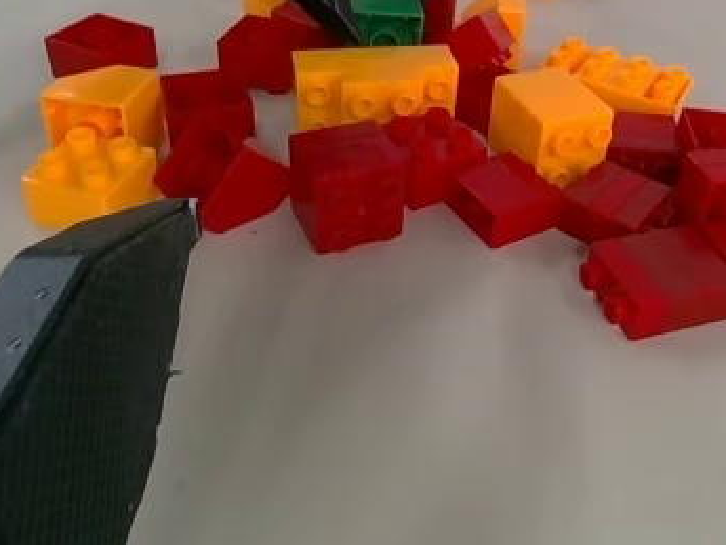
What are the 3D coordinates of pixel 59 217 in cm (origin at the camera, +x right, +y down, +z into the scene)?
(-9.7, -1.9, 27.8)

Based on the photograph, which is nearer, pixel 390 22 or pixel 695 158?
pixel 695 158

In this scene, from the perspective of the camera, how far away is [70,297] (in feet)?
0.24

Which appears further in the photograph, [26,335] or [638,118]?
[638,118]

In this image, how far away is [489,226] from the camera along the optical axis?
275 millimetres

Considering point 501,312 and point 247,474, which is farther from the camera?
point 501,312

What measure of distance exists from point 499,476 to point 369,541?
0.119ft

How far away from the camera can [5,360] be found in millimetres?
67

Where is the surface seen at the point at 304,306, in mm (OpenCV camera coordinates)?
(-17, 9, 259)

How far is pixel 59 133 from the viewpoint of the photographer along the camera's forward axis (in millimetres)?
297

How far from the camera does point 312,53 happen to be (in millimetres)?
316

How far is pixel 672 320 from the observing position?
0.24 metres

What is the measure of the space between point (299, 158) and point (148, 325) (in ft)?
0.61

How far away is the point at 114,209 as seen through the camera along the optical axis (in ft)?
0.89

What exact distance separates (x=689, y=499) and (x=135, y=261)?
0.544 feet

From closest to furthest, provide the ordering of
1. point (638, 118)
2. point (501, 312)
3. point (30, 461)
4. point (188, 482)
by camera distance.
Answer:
point (30, 461)
point (188, 482)
point (501, 312)
point (638, 118)

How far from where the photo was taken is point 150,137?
306mm

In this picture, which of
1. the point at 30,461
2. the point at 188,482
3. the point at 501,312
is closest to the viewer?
the point at 30,461

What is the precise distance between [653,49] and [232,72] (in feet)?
0.69

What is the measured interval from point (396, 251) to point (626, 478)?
106mm

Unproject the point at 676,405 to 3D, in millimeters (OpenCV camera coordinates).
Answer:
(86, 36, 226)

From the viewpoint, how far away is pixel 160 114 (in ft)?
1.02

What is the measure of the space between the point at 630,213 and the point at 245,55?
0.17 metres
